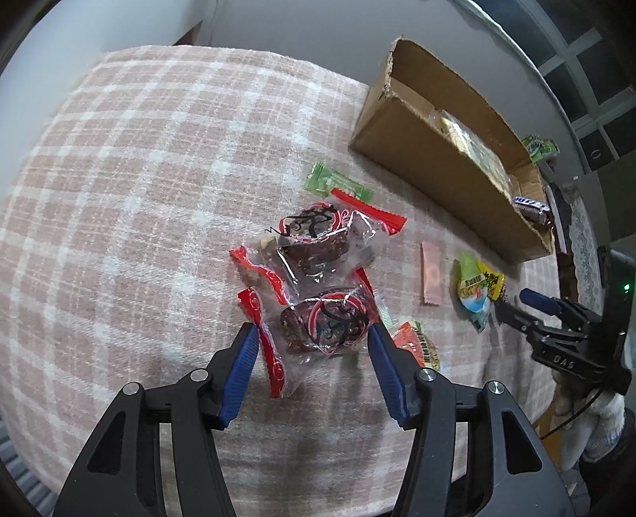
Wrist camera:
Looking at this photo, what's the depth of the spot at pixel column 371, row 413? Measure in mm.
Around 138 millimetres
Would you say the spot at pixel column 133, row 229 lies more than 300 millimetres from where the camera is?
No
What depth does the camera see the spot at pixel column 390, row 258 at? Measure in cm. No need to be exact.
Around 17 centimetres
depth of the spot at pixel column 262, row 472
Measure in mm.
Around 107 millimetres
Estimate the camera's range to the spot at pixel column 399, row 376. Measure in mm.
Around 75 millimetres
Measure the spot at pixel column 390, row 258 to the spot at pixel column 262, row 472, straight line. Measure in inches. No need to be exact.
Around 7 inches
